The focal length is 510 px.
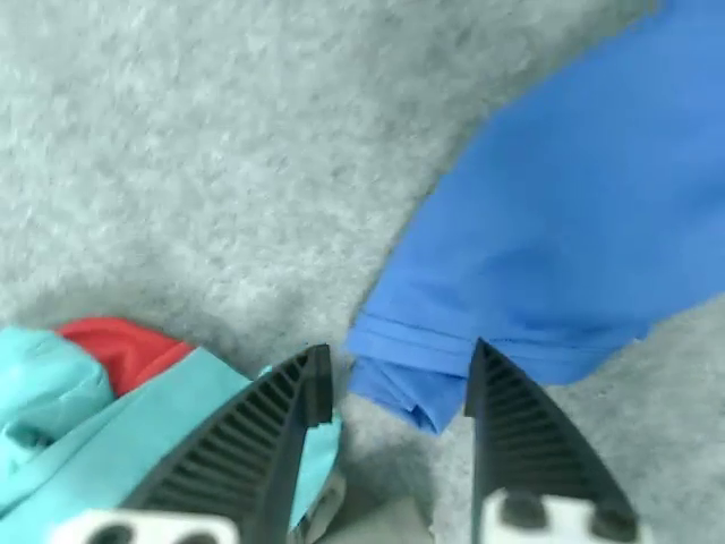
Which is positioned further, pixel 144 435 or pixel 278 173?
pixel 278 173

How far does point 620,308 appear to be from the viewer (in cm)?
21.8

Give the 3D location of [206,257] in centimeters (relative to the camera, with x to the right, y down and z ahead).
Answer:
(-7.5, -0.7, 24.9)

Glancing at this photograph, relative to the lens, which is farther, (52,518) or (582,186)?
(582,186)

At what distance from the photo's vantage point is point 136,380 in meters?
0.218

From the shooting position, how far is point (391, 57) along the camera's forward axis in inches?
8.90

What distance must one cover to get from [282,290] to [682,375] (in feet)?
0.611

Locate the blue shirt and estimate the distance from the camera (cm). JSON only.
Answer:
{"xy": [566, 237], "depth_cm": 21.9}

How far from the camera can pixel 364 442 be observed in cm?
25.2

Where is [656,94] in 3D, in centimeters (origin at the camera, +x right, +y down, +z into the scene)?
(11.8, -7.1, 20.4)

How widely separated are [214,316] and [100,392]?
0.063 metres

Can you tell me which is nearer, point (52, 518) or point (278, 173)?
point (52, 518)

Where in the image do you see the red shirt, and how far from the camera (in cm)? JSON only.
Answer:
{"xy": [120, 345], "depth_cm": 23.2}

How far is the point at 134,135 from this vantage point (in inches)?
9.65

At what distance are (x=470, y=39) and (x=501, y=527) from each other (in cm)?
20.3

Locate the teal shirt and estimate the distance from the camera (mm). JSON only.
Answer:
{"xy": [125, 418], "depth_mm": 197}

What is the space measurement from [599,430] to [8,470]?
0.783 feet

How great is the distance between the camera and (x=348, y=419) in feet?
0.825

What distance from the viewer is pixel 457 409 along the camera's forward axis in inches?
9.42

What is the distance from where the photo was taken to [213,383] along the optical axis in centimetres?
22.7
